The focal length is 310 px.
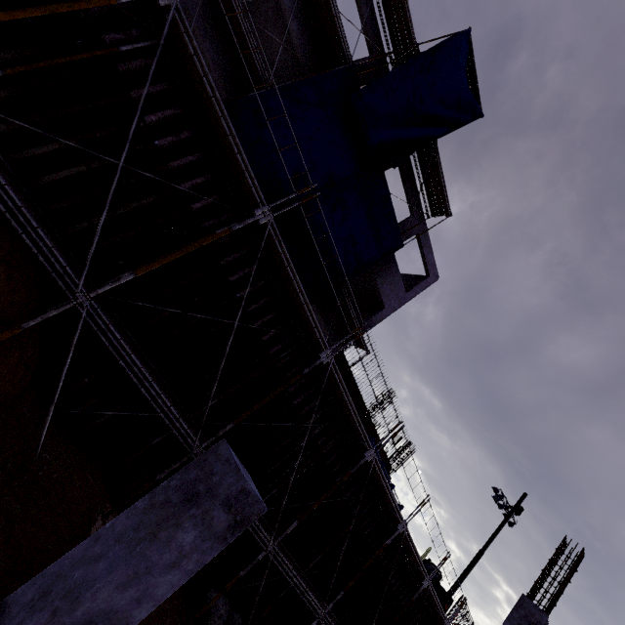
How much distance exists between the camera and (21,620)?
2438 mm

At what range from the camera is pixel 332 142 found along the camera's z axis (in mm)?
12852

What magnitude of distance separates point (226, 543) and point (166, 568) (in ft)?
1.70

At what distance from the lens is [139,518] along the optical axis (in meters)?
2.90

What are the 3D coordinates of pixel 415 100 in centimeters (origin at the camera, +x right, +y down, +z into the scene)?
(470, -970, 1427)

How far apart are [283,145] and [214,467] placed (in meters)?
11.8

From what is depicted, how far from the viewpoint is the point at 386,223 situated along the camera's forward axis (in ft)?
49.1

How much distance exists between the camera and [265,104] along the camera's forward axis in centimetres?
1126

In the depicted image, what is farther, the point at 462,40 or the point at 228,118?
the point at 462,40

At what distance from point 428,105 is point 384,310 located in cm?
1027

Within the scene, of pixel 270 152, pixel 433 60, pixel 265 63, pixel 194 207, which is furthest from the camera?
pixel 265 63

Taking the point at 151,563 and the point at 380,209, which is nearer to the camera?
the point at 151,563

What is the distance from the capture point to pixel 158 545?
2654 mm

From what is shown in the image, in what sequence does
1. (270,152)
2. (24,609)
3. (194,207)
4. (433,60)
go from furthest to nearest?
1. (433,60)
2. (270,152)
3. (194,207)
4. (24,609)

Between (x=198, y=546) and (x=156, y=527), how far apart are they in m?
0.43

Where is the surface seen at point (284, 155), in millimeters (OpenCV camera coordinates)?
(-1062, -5983, 11930)

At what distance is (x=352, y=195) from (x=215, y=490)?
13099mm

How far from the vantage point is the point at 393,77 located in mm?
13398

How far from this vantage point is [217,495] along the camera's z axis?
2.85 meters

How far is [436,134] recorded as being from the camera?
15.2 metres

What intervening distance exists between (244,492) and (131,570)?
1023mm

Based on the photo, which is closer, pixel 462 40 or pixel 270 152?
pixel 270 152

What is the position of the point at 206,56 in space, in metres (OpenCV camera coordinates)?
(-4.01, -9.69, 11.81)
